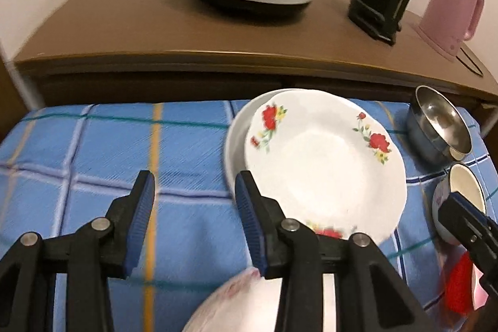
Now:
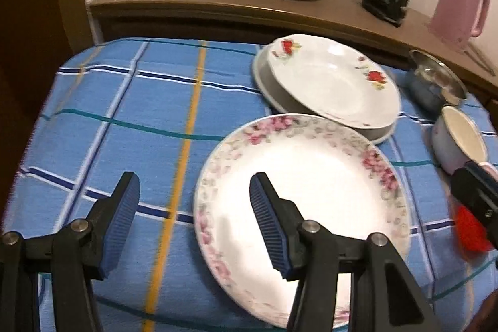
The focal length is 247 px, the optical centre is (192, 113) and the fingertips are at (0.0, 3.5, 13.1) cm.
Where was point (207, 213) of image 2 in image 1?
out of view
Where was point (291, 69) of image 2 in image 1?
[275, 157]
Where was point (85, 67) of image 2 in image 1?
[15, 165]
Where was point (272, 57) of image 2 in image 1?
[250, 149]
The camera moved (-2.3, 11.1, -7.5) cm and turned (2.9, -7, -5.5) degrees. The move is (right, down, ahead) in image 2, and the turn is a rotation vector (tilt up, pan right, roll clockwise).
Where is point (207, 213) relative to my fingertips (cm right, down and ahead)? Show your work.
In image 1: out of view, so can't triangulate
Depth ≈ 15.1 cm
Right of the camera ≈ 1.0 cm
Down from the camera ≈ 6.5 cm
From the fingertips = (right, down, depth) - fingertips = (1.0, 6.5, 15.1) - (0.0, 3.5, 13.1) = (1.0, 3.0, 2.0) cm
Would the fingertips close on that exact spot? no
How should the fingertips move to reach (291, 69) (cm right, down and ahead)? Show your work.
In image 1: (275, 157)
Lens distortion: small
Corrected for the turn = (275, 157) rotated by (-2.9, 7, 5.5) degrees = (306, 182)
Disparity in y = 182 - 69 = 113 px
Pixels from centre = 182 - 113 = 69 px
Depth = (focal length · move down - pixels from centre · move ahead) / disparity = (247 · 11.1 - 69 · (-7.5)) / 113 = (2741.7 - (-517.5)) / 113 = 3259.2 / 113 = 28.8 cm
Right of the camera ≈ 12.4 cm
Down from the camera ≈ -5.4 cm
From the fingertips = (right, down, depth) - fingertips = (12.4, -5.4, 28.8) - (0.0, 3.5, 13.1) = (12.4, -8.9, 15.7) cm
Would the fingertips close on that exact spot? no
